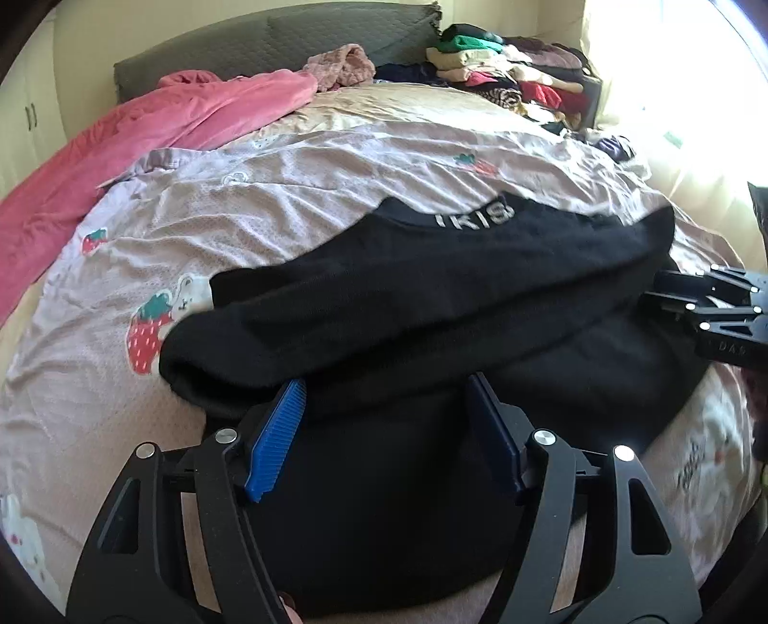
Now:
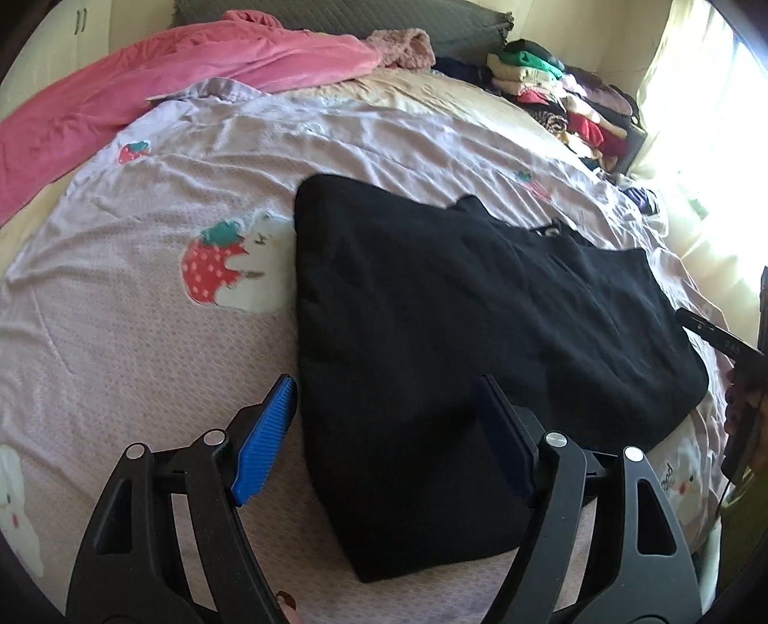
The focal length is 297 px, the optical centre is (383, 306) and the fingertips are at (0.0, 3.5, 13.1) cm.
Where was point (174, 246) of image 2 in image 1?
[121, 326]
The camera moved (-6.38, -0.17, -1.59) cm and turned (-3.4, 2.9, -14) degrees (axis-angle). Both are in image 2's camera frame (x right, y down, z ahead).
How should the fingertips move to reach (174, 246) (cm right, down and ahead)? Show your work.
In image 1: (121, 326)
Lens distortion: too large to triangulate
Depth by eye ≈ 17.0 cm
Right of the camera ≈ -15.0 cm
Down from the camera ≈ -4.3 cm
From the fingertips = (right, down, depth) − fingertips = (-15.0, -4.3, 17.0) − (0.0, 3.5, 13.1) = (-15.0, -7.8, 3.9) cm
Between the fingers? no
